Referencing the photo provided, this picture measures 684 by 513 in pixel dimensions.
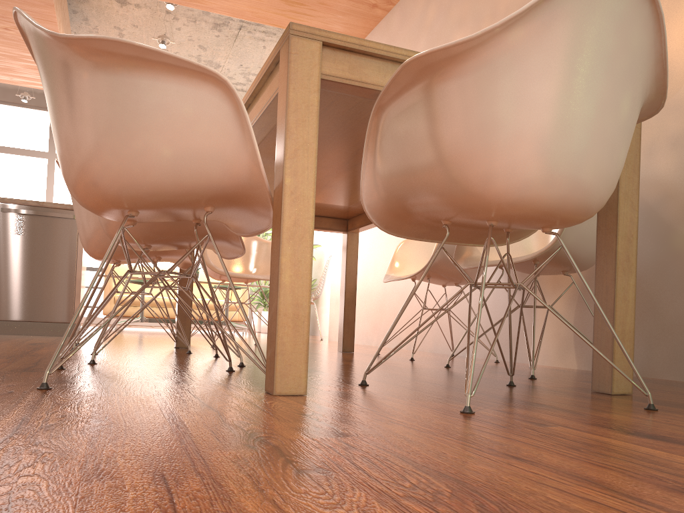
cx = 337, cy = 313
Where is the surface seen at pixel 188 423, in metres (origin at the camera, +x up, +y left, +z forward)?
(-0.16, 0.22, 0.88)

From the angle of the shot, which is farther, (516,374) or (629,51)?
(516,374)

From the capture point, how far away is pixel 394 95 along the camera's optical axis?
53.6 inches

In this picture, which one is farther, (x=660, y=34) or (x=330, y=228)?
(x=330, y=228)

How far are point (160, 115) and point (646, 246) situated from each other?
80.1 inches

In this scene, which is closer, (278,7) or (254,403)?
(254,403)

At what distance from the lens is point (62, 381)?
135 cm

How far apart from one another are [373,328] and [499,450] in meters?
4.14

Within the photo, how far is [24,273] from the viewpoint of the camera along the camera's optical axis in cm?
389

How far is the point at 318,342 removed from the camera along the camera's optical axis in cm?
523

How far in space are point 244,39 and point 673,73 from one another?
5.48m

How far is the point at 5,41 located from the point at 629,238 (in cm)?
585

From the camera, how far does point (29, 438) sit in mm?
731

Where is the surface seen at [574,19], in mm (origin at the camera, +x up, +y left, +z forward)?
(571, -458, 1142)

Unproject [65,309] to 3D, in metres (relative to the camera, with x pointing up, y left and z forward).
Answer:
(0.03, 1.84, 3.99)

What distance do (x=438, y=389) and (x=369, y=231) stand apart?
143 inches

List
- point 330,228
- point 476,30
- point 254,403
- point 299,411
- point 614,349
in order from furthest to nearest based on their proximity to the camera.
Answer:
point 476,30 > point 330,228 > point 614,349 > point 254,403 > point 299,411

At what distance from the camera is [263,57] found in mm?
7230

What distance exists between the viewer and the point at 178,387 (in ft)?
4.42

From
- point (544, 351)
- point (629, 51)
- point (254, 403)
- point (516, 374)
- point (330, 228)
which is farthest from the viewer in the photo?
point (330, 228)

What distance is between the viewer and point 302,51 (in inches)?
50.7

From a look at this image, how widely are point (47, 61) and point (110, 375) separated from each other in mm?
764

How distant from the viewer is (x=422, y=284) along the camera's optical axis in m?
4.18
